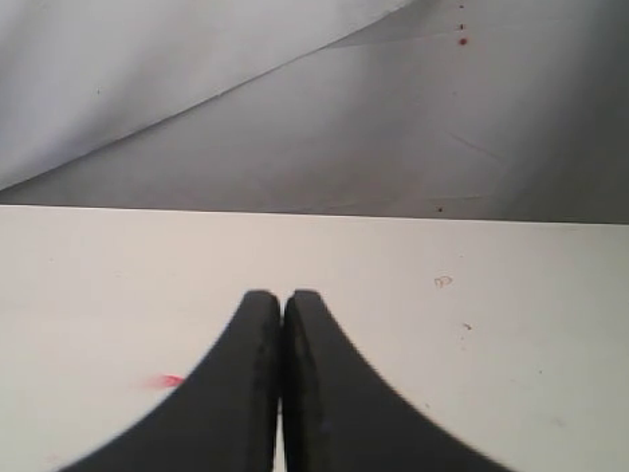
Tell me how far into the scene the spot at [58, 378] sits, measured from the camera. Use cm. 47.2
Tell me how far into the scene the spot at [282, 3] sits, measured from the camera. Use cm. 85.2
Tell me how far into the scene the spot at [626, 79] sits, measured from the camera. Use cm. 89.0
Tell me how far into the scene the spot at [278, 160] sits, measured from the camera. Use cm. 96.1
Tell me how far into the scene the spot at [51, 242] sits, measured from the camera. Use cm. 66.3
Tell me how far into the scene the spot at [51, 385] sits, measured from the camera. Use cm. 46.6
